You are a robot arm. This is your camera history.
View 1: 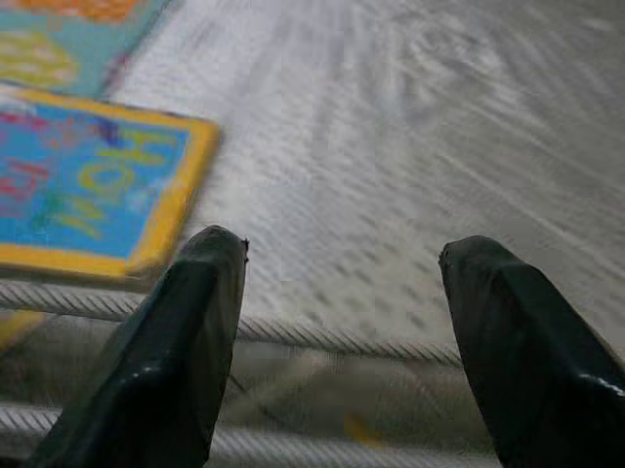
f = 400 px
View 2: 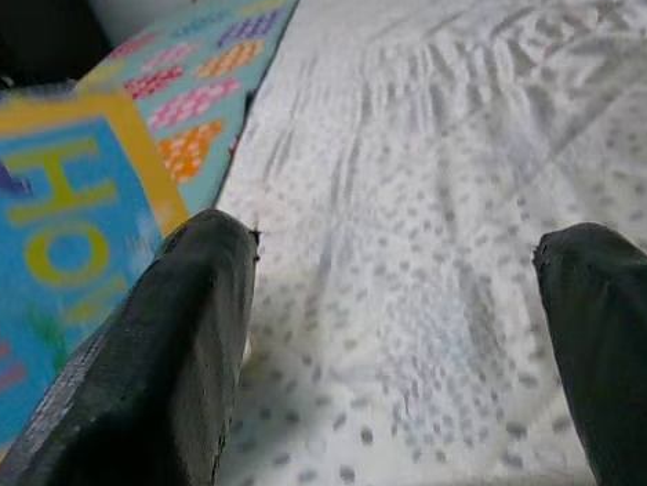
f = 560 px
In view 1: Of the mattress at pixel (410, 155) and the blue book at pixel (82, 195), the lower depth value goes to the blue book.
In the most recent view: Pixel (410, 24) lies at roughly 71.2 cm from the camera.
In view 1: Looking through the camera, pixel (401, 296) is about 23.6 cm away.
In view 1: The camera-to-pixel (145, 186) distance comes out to 26.1 cm.
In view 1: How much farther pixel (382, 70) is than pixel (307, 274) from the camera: 20.6 cm.
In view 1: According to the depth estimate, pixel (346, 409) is 21.6 cm from the camera.
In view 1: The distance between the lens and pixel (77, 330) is 20.0 cm.
